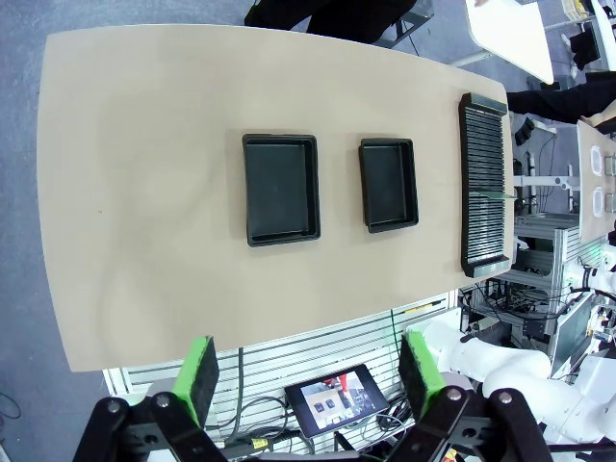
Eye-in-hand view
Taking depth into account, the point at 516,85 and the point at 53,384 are 146.2 inches apart.
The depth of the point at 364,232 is 28.2 inches.
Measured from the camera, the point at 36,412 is 43.8 inches away.
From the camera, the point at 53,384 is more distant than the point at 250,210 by 22.9 inches.
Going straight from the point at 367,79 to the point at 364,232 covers 12.9 inches.
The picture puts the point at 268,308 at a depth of 25.2 inches.
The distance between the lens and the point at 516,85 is 93.6 inches.
